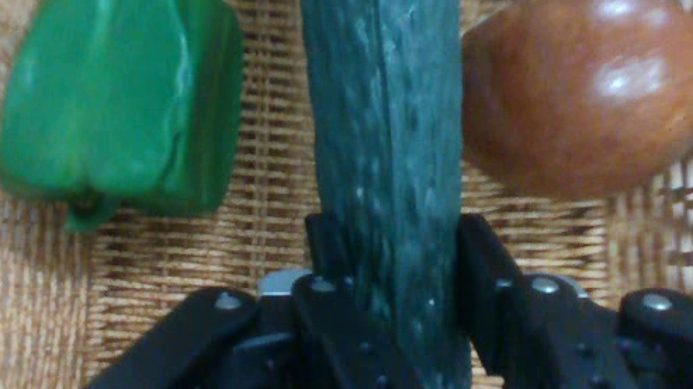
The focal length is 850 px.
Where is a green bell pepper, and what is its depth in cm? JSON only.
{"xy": [122, 87], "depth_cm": 26.4}
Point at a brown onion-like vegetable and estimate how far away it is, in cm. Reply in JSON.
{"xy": [579, 101], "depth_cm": 22.6}
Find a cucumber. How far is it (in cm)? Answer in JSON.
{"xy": [376, 24], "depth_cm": 16.5}
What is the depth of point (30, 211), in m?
0.309
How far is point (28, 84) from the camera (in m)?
0.275
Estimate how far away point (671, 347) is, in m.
0.130
